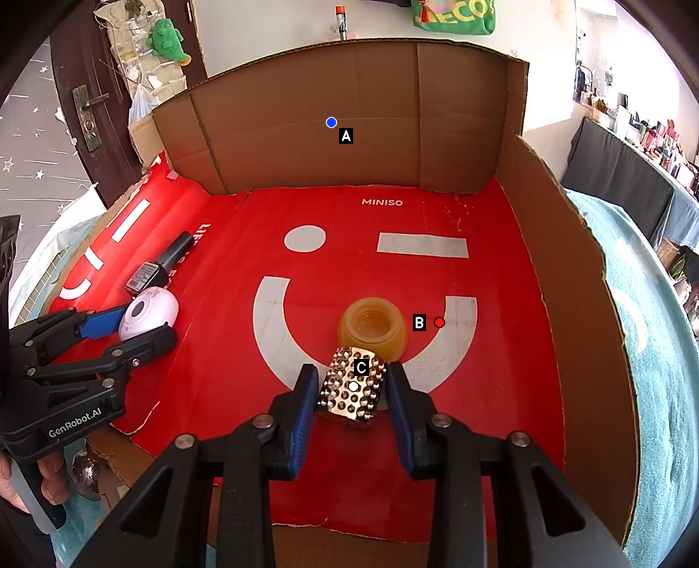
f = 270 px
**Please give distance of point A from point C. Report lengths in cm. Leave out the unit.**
20.3

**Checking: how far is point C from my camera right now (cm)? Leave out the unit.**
10.6

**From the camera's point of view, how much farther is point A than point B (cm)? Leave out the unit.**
4.1

